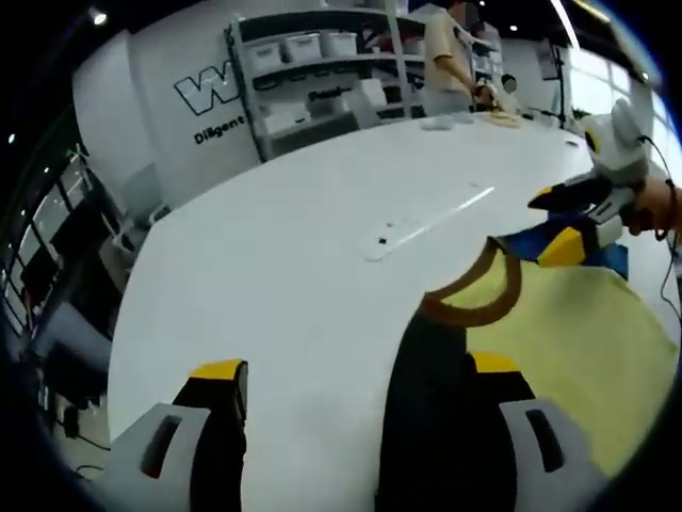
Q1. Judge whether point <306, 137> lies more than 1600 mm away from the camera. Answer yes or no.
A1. Yes

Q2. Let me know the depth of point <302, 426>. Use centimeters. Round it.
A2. That's 13 cm.

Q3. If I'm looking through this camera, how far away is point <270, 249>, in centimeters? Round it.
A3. Point <270, 249> sits about 31 cm away.

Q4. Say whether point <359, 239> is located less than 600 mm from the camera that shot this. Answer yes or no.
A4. Yes

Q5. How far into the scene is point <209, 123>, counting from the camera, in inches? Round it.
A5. Roughly 64 in from the viewpoint.

